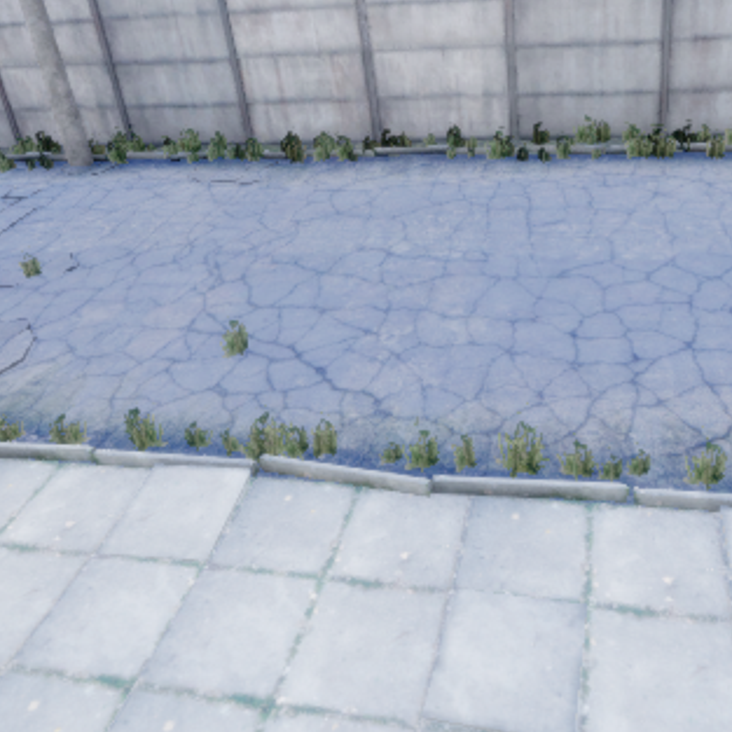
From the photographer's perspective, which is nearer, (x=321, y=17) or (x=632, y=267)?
(x=632, y=267)

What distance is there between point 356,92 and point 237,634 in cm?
1174

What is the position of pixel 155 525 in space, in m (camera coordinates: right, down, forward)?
(-1.73, 1.27, 6.90)

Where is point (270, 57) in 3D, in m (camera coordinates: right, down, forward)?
(-1.97, -6.40, 14.99)

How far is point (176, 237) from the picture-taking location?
486 inches

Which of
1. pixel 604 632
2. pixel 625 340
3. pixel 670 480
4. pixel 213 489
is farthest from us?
pixel 625 340

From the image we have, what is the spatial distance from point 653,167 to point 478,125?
3.82m

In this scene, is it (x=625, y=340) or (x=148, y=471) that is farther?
(x=625, y=340)

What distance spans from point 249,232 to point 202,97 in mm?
5543

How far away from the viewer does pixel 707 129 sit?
1262 cm

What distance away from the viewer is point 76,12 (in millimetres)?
15656

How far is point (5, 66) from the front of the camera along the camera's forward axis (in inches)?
666

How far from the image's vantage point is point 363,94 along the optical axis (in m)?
14.9

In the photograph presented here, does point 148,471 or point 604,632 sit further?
point 148,471

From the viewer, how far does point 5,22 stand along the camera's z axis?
16273 mm

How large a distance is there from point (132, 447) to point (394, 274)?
13.3 feet

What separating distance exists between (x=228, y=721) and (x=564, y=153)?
35.9 ft

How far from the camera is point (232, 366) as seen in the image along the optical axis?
8890mm

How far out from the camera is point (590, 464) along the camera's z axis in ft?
21.2

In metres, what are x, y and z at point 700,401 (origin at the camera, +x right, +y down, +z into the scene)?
(3.28, 0.33, 7.12)

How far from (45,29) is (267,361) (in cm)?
1014

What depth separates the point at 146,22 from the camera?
15350mm

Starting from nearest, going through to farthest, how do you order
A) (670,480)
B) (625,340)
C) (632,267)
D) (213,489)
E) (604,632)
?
(604,632) → (670,480) → (213,489) → (625,340) → (632,267)
